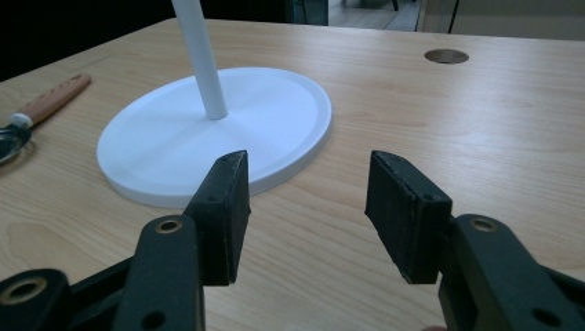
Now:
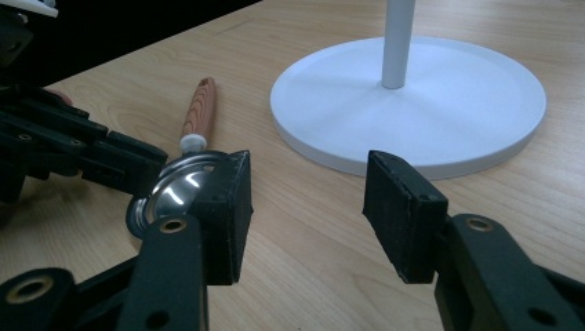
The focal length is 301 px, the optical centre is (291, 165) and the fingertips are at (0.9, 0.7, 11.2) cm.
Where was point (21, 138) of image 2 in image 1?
out of view
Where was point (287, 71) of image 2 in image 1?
[126, 109]
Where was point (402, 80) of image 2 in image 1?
[224, 110]
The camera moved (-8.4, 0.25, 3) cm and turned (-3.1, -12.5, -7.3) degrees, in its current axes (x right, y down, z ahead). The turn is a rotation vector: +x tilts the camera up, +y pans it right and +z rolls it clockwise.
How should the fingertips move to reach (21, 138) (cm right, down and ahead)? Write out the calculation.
In image 1: out of view, so can't triangulate
Depth: about 14.9 cm
Right of the camera = (x - centre x) * depth / focal length = (21 - 291) * 14.9 / 301 = -13.4 cm
Down from the camera = (y - centre y) * depth / focal length = (138 - 165) * 14.9 / 301 = -1.3 cm
Offset = (right, down, depth) - fingertips = (-13.4, -1.3, 14.9) - (0.9, 0.7, 11.2) = (-14.3, -2.0, 3.7) cm
Between the fingers? no
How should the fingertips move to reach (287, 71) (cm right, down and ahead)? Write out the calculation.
In image 1: (126, 109)
Lens distortion: small
Corrected for the turn = (126, 109) rotated by (3.1, 12.5, 7.3) degrees = (210, 82)
Disparity in x = 210 - 287 = -77 px
Pixels from centre = 210 - 291 = -81 px
Depth = (focal length * move right - pixels from centre * move ahead) / disparity = (301 * (-8.4) - (-81) * 3) / (-77) = (-2528.4 - (-243)) / (-77) = -2285.4 / (-77) = 29.7 cm
Right of the camera = (x - centre x) * depth / focal length = (287 - 291) * 29.7 / 301 = -0.4 cm
Down from the camera = (y - centre y) * depth / focal length = (71 - 165) * 29.7 / 301 = -9.3 cm
Offset = (right, down, depth) - fingertips = (-0.4, -9.3, 29.7) - (0.9, 0.7, 11.2) = (-1.3, -10.0, 18.5) cm
Between the fingers? no
